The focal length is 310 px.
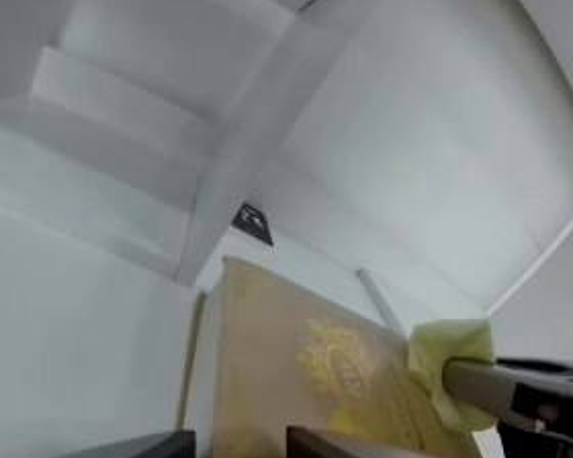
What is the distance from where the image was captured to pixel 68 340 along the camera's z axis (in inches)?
4.71

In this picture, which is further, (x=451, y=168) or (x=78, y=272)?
(x=451, y=168)

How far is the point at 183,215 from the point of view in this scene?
27.0 cm

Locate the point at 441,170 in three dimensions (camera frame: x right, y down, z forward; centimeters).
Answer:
(25.5, -10.1, 50.5)

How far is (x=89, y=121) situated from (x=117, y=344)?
0.318 m

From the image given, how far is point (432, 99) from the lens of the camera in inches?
17.74

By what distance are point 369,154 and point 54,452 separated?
0.490m

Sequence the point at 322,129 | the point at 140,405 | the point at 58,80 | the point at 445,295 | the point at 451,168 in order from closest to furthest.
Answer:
the point at 140,405
the point at 58,80
the point at 322,129
the point at 451,168
the point at 445,295

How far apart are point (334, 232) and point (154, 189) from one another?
29.3cm

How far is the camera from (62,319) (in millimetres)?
126

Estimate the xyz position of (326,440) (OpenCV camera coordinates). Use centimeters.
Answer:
(1.7, 7.4, 9.4)

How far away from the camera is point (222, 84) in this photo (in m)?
0.391

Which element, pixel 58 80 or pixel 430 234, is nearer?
pixel 58 80

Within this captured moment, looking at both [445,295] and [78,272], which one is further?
[445,295]

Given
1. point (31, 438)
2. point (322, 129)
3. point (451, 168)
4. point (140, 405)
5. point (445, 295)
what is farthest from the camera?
point (445, 295)

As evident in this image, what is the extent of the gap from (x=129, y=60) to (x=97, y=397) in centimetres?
39.9

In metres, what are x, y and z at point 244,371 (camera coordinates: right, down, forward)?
(-0.017, 0.059, 0.119)

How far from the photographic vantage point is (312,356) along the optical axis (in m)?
0.155

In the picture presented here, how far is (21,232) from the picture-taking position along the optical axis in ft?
0.502

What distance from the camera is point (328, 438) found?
9.5 centimetres

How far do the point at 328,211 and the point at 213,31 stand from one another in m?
0.292

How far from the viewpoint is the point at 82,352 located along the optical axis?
0.392ft

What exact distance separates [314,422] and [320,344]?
0.050 metres
